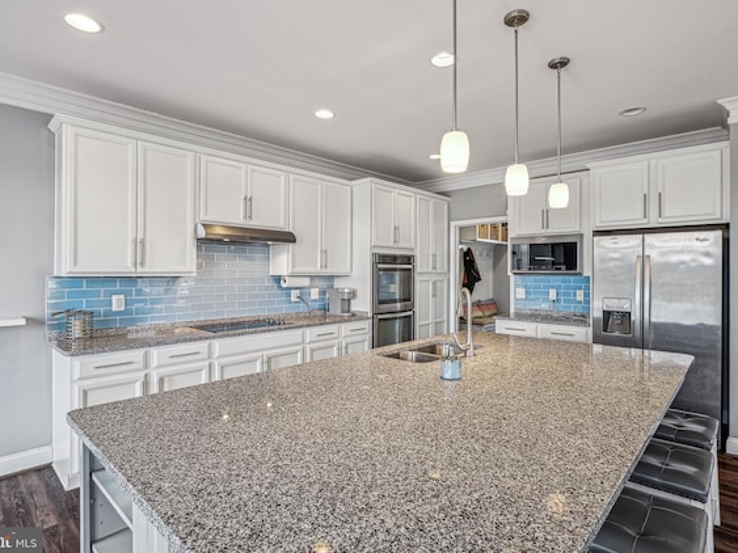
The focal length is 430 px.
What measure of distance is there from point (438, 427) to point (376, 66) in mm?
2119

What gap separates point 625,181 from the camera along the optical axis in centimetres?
360

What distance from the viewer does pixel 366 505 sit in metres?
0.85

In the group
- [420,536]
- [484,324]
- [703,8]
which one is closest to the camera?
[420,536]

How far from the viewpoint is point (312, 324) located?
3.70 meters

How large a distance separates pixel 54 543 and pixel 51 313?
56.7 inches

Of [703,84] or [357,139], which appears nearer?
[703,84]

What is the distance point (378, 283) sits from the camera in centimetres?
432

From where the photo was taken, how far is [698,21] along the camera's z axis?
206 cm

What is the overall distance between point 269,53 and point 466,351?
1997 mm

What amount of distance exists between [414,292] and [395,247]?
58cm

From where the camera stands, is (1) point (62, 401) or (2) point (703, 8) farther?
(1) point (62, 401)

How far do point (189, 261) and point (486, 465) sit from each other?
2.82m

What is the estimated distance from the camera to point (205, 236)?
10.5 feet

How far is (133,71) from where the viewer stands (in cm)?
258

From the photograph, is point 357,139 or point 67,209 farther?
point 357,139

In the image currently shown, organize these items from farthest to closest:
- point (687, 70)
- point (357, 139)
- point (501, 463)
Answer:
point (357, 139) → point (687, 70) → point (501, 463)

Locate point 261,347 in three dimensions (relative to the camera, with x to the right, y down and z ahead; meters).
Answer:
(-0.84, 0.56, 3.35)

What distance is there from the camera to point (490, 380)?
1.80m

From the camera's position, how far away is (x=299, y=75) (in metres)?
2.65

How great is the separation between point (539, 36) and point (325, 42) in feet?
3.65

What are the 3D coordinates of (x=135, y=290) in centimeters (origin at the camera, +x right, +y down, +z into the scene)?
(-175, 10, 322)

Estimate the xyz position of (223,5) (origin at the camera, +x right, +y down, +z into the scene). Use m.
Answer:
(-0.67, -1.24, 1.97)
